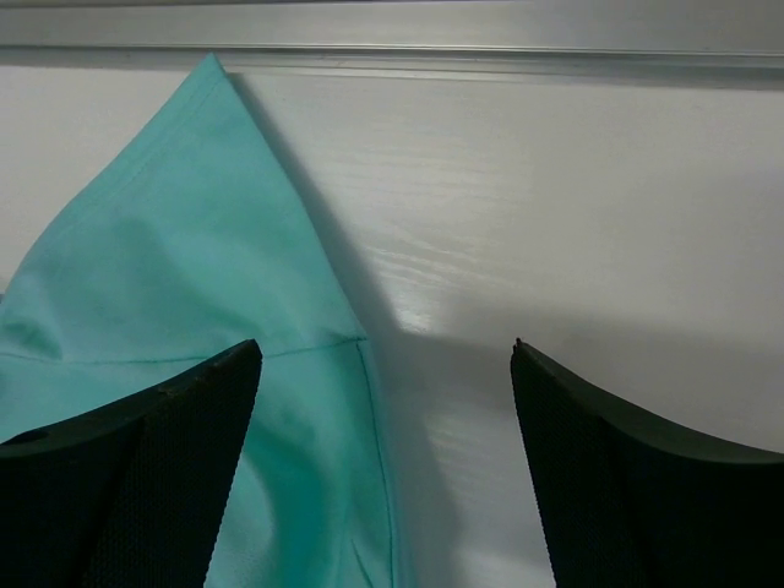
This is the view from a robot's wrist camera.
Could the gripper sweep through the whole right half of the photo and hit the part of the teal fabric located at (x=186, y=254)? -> no
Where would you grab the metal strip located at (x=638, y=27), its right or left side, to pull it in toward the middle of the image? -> left
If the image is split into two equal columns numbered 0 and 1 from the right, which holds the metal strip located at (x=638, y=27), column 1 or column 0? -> column 0
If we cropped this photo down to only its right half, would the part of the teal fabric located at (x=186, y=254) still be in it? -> no
